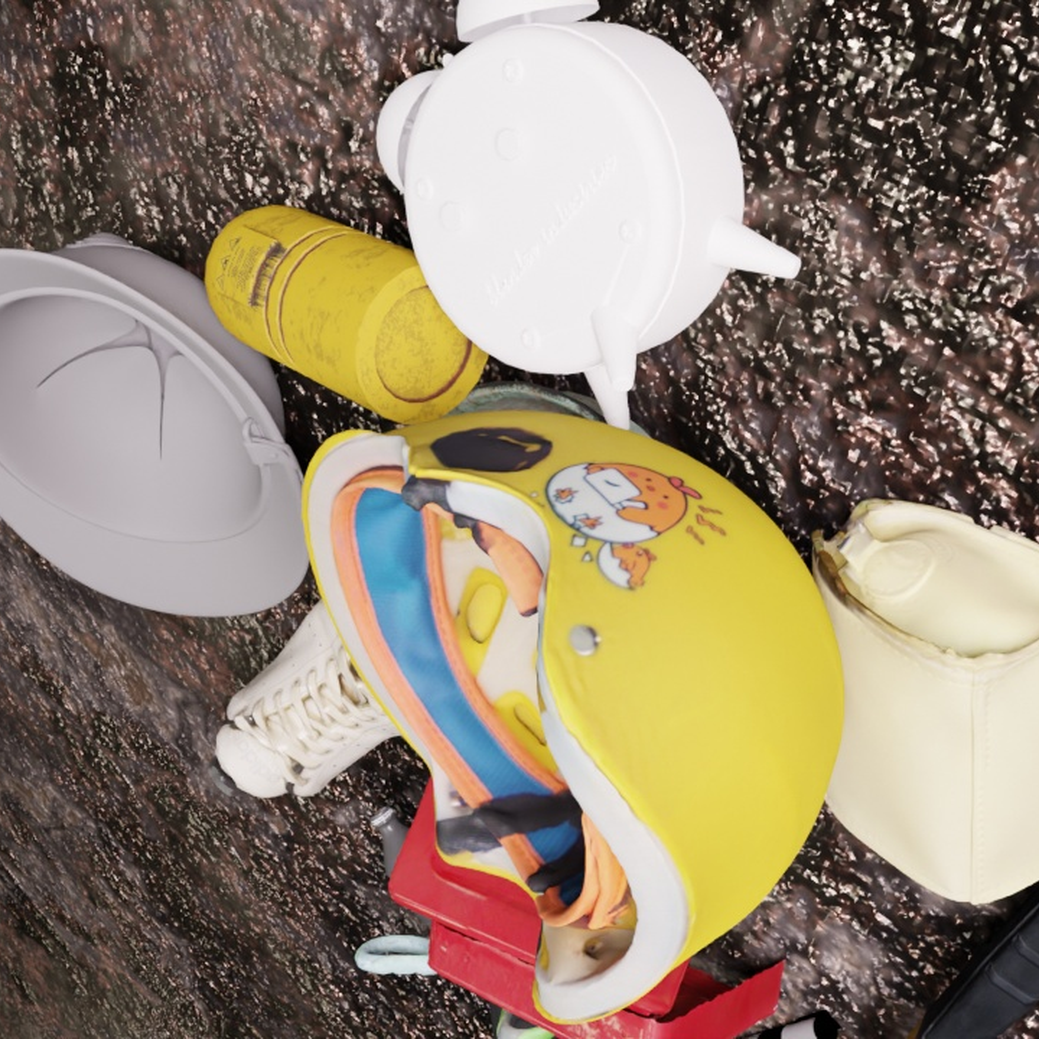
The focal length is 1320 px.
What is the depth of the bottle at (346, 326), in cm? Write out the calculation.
Endpoints: (213, 240), (480, 379)
Physical size ≈ 13.6 cm
Size in pixels = √((480 − 213)² + (379 − 240)²) = 301 px
Depth = focal length × physical size / size in pixels = 1320 × 13.6 / 301 = 59.6 cm
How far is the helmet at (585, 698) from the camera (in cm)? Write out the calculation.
Endpoints: (346, 432), (624, 1010)
Physical size ≈ 24.3 cm
Size in pixels = √((624 − 346)² + (1010 − 432)²) = 641 px
Depth = focal length × physical size / size in pixels = 1320 × 24.3 / 641 = 50.0 cm
